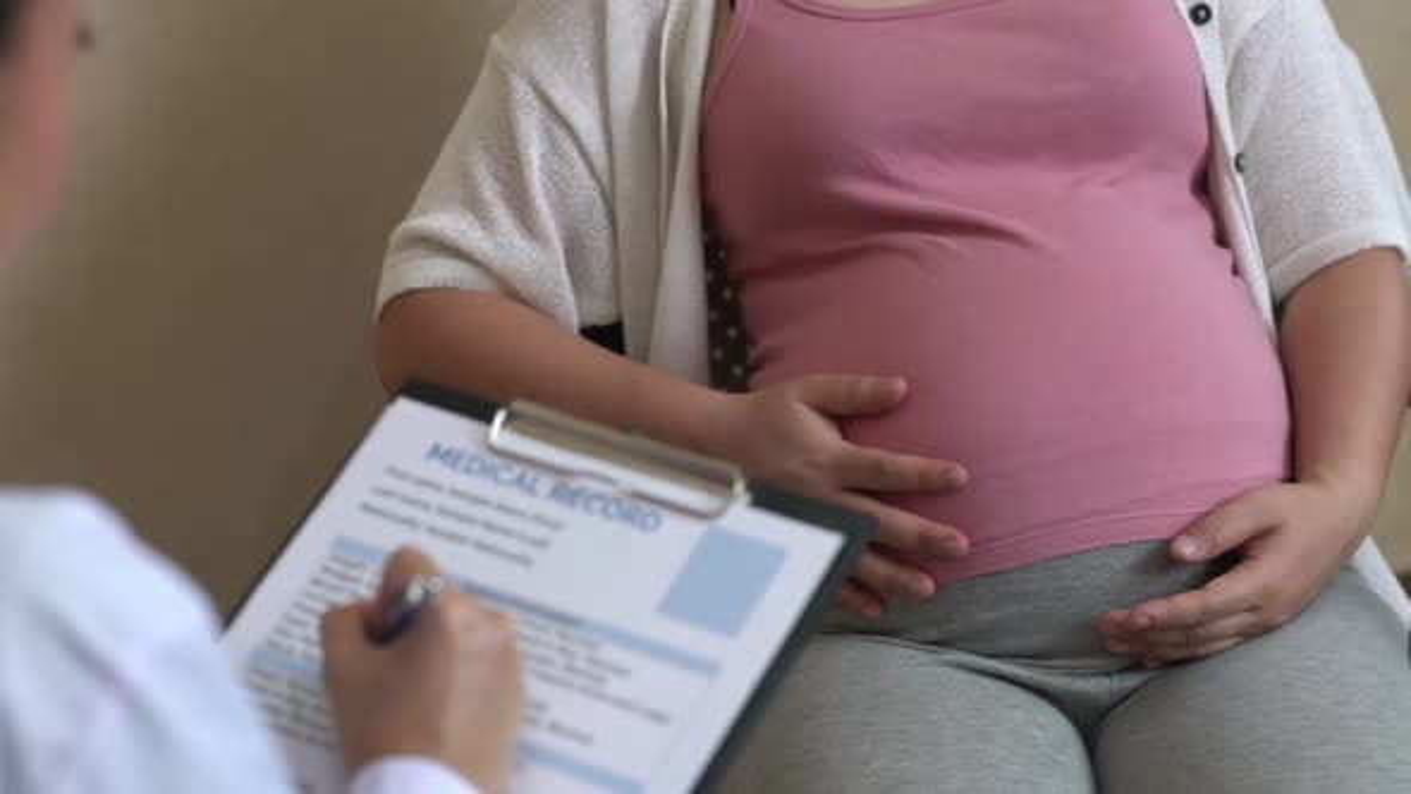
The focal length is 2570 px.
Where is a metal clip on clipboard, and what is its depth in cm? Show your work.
Pixel: (618, 460)
Endpoints: (491, 424), (747, 501)
Span in the image = √((747 - 491)² + (501 - 424)²) = 267 px
Actual span ≈ 11.5 cm
Distance = focal length × actual span / span in the image = 2570 × 11.5 / 267 = 110.7 cm
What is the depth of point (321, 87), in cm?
153.1
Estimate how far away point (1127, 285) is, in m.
1.302
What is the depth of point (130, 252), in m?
1.488
